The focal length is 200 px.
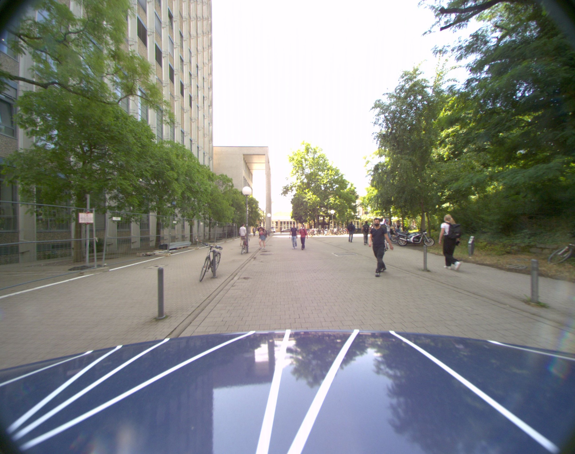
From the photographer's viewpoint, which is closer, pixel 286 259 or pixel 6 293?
pixel 6 293

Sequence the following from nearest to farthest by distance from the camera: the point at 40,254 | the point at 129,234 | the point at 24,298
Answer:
the point at 24,298 < the point at 40,254 < the point at 129,234

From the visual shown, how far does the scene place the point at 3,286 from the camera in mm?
5379

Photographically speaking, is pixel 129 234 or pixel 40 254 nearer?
pixel 40 254

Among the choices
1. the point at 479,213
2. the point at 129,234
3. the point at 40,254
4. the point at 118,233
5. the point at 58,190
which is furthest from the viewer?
the point at 129,234

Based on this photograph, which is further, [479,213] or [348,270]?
[479,213]

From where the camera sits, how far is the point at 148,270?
25.0 ft

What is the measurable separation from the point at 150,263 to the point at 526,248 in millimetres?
14545

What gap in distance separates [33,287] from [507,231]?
16.6 m

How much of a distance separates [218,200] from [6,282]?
44.9 feet

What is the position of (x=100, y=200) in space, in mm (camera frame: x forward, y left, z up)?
(7595, 7079, 1077)

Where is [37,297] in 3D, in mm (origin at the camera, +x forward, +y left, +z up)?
(4582, 5690, -1544)

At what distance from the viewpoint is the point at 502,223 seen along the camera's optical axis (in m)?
8.50

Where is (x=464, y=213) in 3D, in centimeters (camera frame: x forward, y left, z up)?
(1225, -1066, 97)

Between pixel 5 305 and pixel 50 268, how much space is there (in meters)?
5.34

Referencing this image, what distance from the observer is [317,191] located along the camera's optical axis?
3982 cm

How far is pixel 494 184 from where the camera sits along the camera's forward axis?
6949mm

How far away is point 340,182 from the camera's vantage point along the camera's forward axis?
3968 centimetres

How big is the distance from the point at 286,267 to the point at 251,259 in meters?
2.85

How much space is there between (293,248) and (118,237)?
1544cm

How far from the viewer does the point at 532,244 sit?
709 centimetres

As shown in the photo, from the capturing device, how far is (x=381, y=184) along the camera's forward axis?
14.2 meters

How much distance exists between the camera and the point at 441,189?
1160 centimetres
